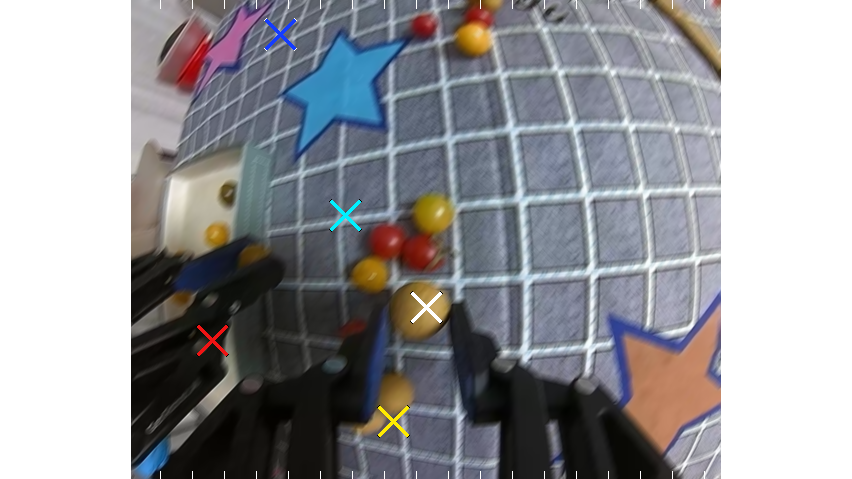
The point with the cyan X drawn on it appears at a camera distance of 184 millimetres.
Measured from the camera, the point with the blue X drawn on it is 237 millimetres away.
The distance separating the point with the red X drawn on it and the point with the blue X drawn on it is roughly 341 millimetres.
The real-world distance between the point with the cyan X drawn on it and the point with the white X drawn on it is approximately 102 millimetres.
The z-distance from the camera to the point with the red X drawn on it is 81 millimetres.
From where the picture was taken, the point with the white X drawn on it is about 110 millimetres away.
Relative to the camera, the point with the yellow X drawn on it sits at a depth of 165 millimetres.
